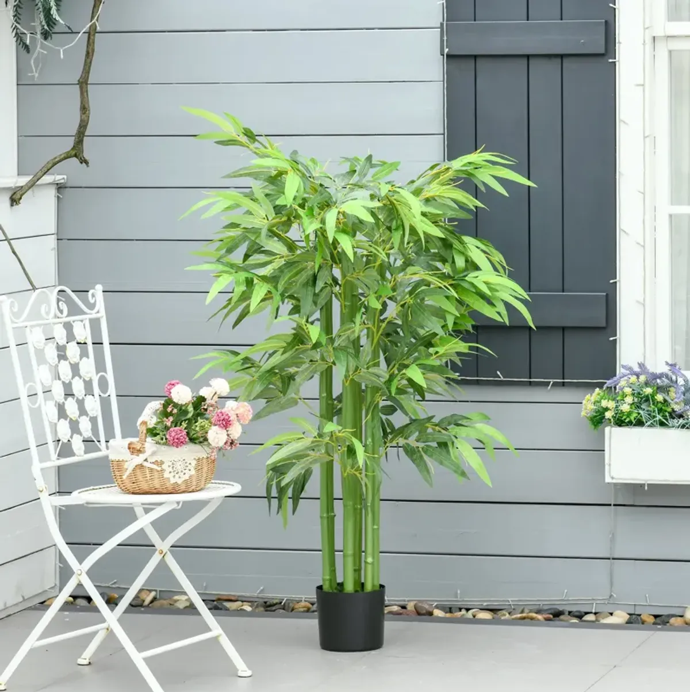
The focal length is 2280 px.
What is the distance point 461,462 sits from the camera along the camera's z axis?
7.76 metres

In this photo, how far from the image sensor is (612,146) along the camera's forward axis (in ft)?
24.3

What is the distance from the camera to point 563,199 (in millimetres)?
7473

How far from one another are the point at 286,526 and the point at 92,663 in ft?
2.38

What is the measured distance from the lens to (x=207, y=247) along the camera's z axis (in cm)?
792

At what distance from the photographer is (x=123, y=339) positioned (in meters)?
8.10

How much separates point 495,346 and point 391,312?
100 cm

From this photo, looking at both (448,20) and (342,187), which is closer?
(342,187)

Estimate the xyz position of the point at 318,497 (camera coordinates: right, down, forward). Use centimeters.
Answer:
(-9, 53, 792)

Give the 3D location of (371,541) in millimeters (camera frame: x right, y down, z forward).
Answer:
(77, 579, 6750)

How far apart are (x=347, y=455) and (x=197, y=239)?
1.66 m

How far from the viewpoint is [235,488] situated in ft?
20.4

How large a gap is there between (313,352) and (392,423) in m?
0.53

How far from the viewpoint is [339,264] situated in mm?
6508

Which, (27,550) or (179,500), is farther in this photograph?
(27,550)

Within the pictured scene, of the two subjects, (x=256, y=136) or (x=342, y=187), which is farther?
(x=256, y=136)

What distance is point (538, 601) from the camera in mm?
7691

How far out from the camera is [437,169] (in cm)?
659

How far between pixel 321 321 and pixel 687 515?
152 cm

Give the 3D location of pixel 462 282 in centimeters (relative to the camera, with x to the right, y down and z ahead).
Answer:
(33, -18, 647)

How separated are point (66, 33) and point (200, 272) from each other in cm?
98
